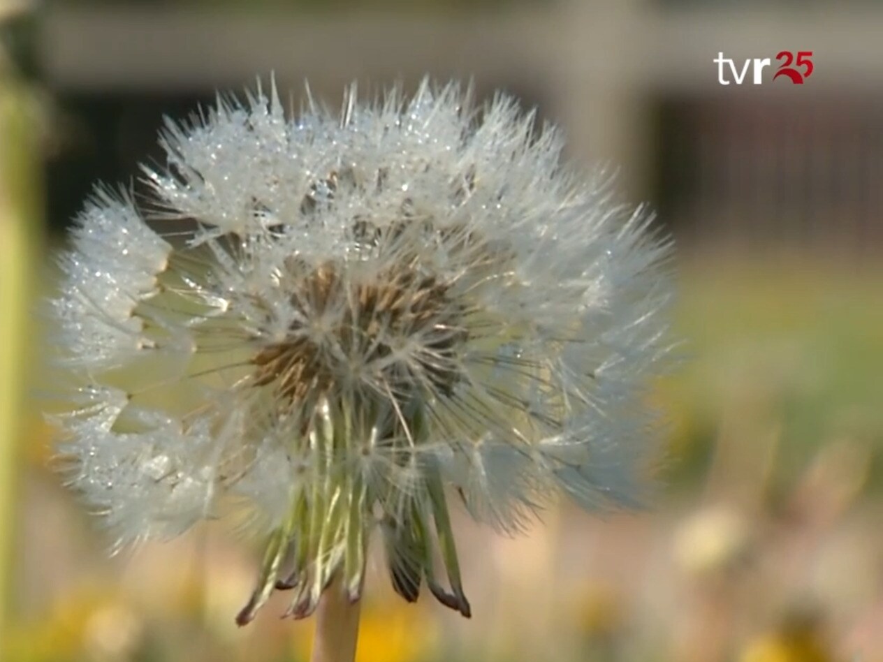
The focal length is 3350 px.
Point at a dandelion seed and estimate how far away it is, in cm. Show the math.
Pixel: (359, 337)
Opposite edges: (63, 359), (665, 305)
Size in the image = √((665 − 63)² + (359 − 305)²) = 604 px
Actual size ≈ 4.4 cm
Depth = focal length × actual size / size in the image = 3350 × 4.4 / 604 = 24.4 cm
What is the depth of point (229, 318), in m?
0.245
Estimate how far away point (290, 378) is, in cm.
24.1
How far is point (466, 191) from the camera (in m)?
0.244
